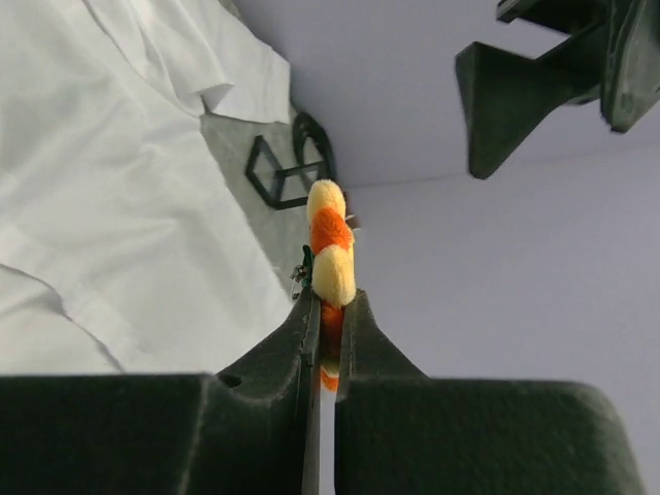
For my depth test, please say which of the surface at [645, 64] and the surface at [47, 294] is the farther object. the surface at [47, 294]
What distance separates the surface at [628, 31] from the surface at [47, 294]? 34.8 cm
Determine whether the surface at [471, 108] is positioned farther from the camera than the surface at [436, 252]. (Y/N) N
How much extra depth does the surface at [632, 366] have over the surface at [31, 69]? 30.3 cm
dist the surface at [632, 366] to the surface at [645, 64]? 59.3 cm
